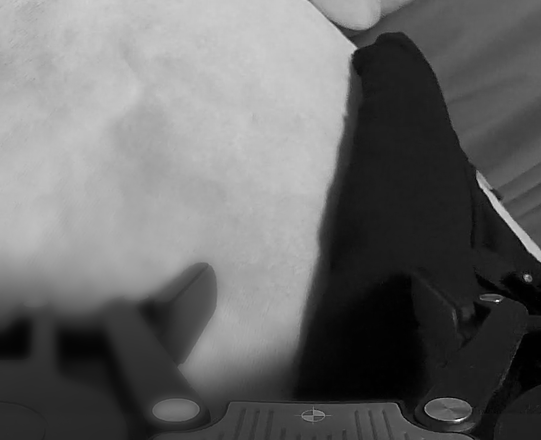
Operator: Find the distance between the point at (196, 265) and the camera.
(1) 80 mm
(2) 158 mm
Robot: 2
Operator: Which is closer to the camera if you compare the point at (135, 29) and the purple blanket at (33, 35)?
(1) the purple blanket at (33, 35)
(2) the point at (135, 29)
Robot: 1
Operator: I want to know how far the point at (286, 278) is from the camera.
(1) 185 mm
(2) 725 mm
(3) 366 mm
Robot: 1
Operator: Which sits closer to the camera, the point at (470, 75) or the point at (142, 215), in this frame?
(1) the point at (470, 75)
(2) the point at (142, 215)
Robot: 2
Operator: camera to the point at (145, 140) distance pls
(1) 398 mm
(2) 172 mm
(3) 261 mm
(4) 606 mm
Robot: 2
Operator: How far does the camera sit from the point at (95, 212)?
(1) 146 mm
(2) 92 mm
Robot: 1
